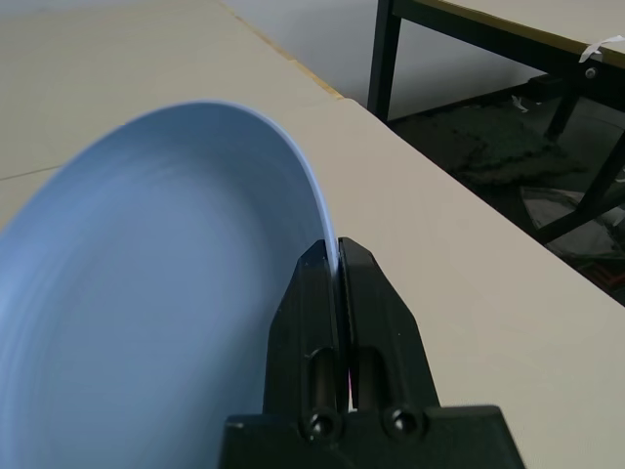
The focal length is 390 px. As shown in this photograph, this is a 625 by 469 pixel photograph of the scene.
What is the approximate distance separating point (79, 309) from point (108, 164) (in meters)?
0.069

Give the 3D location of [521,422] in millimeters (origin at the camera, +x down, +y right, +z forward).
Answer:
(88, 100, 177)

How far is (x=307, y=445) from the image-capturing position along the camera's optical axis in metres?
0.060

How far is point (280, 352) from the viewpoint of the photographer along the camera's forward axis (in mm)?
83

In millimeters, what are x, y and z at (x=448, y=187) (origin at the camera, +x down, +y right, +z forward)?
(-37, 110, 297)

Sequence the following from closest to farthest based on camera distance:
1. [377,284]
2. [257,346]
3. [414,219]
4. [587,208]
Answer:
[377,284], [257,346], [414,219], [587,208]

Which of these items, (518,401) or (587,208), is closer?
(518,401)

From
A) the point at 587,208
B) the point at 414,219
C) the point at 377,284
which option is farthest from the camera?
the point at 587,208

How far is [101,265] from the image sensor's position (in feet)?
0.587

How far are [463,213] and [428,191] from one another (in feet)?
0.104

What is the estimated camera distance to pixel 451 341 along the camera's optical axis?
0.669ft

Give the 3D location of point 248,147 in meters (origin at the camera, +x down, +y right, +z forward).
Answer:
(-0.038, -0.026, 0.166)

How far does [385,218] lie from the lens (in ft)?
0.888

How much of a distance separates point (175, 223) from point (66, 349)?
0.235 feet

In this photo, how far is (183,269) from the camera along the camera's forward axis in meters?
0.165

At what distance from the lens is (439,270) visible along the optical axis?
9.40 inches

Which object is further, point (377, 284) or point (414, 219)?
point (414, 219)

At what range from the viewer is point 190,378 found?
143mm

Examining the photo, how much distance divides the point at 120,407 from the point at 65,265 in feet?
0.249

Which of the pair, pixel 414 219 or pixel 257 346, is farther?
pixel 414 219

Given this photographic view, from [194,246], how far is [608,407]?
212 millimetres

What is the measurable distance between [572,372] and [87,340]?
23.6cm

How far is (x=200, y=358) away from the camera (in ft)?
0.476
